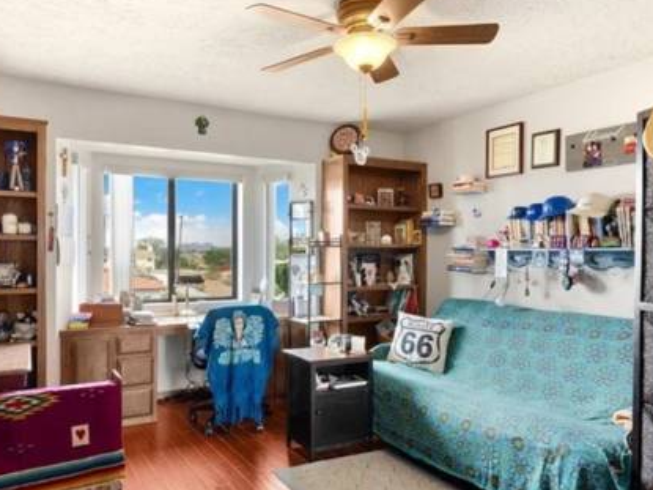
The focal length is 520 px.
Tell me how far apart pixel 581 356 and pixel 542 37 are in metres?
1.83

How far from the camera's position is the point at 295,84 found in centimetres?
356

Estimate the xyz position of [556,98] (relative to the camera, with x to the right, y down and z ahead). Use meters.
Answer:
(1.58, -1.01, 3.68)

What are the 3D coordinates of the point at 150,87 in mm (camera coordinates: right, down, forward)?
(-1240, -1098, 3602)

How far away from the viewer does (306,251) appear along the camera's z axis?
14.7 ft

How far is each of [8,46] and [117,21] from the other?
32.3 inches

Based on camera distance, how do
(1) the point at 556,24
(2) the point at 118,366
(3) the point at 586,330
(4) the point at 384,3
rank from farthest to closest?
(2) the point at 118,366 → (3) the point at 586,330 → (1) the point at 556,24 → (4) the point at 384,3

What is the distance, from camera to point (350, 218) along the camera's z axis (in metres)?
4.79

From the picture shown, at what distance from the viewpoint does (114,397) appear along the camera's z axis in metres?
2.36

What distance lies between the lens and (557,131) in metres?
3.65

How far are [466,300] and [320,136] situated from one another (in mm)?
1911

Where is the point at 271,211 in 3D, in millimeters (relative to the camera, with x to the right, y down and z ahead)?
(-546, -317, 5037)

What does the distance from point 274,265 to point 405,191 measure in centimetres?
145

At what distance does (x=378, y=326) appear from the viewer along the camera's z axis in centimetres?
470

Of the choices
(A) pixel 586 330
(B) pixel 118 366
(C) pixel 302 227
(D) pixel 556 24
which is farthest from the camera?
(C) pixel 302 227

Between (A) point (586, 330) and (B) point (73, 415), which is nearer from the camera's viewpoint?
(B) point (73, 415)

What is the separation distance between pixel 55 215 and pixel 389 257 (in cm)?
287

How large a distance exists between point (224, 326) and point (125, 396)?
3.22 feet

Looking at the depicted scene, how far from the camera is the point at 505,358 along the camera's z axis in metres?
3.48

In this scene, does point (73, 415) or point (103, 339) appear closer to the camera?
point (73, 415)

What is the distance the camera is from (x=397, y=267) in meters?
4.90

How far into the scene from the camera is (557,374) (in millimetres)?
3178

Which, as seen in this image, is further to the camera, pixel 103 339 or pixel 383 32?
pixel 103 339
